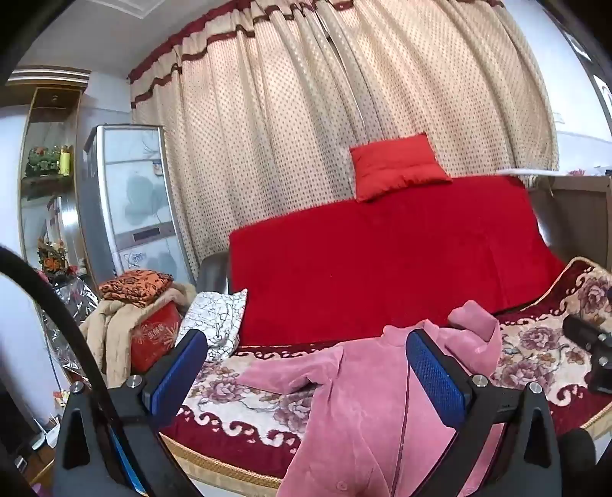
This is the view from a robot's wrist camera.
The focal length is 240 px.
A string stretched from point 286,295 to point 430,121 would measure 107.9 centimeters.
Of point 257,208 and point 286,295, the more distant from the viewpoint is point 257,208.
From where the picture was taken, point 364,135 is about 103.5 centimeters away.
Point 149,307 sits 66.6 centimeters from the camera.
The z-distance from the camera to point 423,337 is 9.7 centimeters.
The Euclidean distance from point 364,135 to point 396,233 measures 58.9 centimeters.
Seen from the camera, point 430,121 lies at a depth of 87.8 centimeters.
